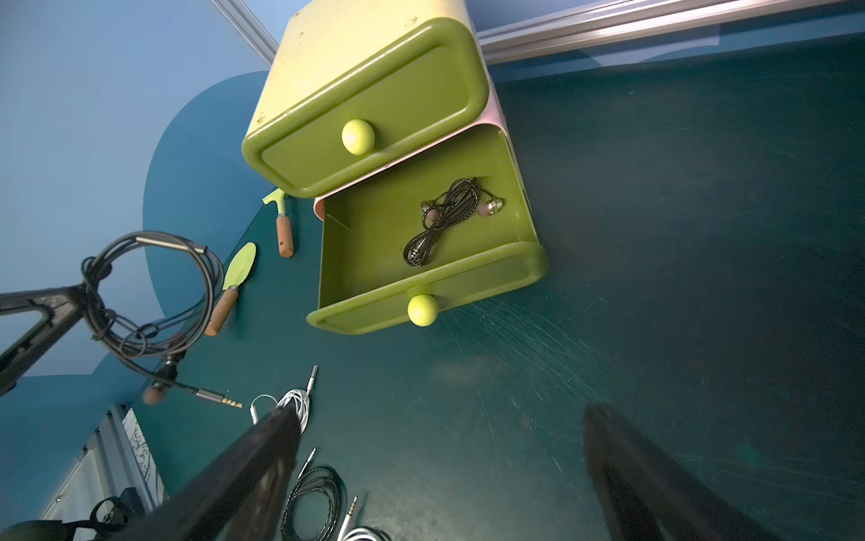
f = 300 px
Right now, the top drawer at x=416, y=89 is 20 centimeters from the gripper tips.
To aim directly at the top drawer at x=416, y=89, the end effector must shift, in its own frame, up.
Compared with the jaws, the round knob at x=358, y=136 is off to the left.
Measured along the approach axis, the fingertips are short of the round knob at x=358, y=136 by 17 centimeters.
